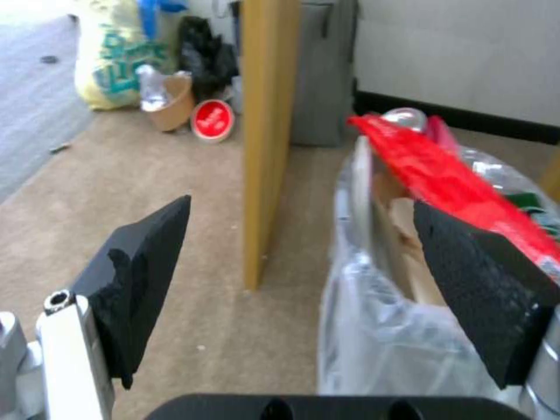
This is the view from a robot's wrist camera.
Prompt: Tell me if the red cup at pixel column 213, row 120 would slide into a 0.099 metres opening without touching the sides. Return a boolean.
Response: false

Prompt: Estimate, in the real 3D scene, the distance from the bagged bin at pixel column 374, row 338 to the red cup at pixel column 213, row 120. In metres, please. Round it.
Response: around 0.80 metres

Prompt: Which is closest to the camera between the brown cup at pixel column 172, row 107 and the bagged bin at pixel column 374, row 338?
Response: the bagged bin

